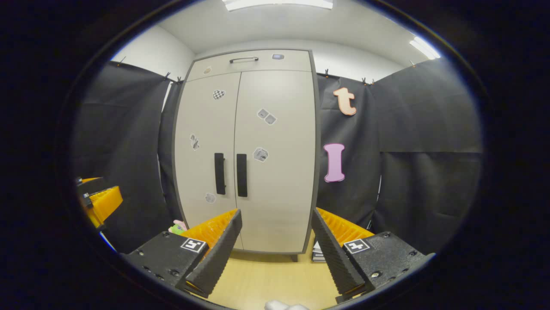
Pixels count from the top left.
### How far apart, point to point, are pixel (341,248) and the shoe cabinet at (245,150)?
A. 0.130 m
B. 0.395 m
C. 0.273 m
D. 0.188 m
B. 0.395 m

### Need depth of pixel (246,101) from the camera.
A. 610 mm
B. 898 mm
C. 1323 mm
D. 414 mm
D. 414 mm

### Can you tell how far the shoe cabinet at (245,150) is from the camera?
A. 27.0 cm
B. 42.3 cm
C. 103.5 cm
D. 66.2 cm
B. 42.3 cm

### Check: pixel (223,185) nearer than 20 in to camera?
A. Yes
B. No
A. Yes

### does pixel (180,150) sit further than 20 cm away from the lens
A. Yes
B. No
A. Yes

